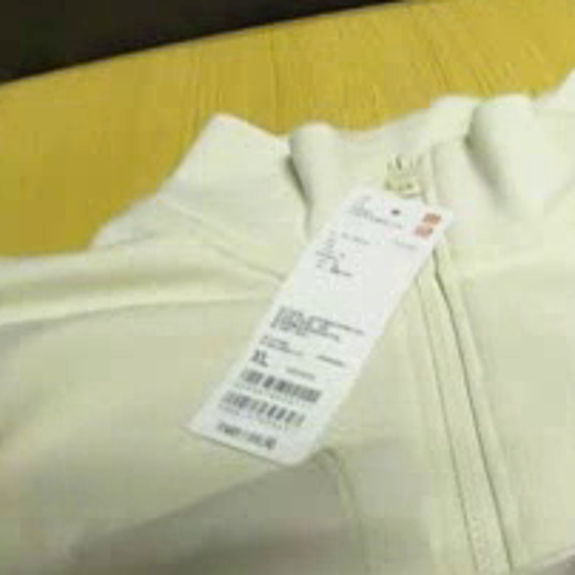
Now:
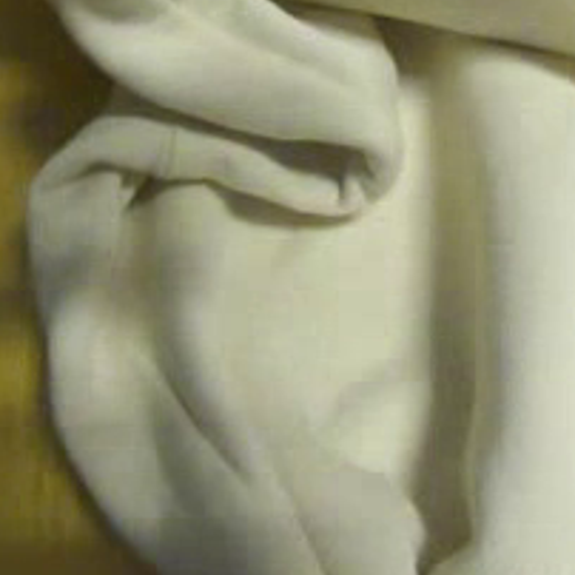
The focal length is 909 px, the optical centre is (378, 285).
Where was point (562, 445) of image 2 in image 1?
out of view
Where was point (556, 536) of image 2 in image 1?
out of view
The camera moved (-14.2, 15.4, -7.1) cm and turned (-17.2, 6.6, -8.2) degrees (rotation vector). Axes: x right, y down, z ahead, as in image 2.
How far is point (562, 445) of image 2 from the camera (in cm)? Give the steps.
In image 1: out of view, so can't triangulate
Depth by eye ≈ 14.9 cm
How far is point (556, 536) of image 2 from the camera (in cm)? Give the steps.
In image 1: out of view, so can't triangulate
Depth by eye ≈ 14.1 cm
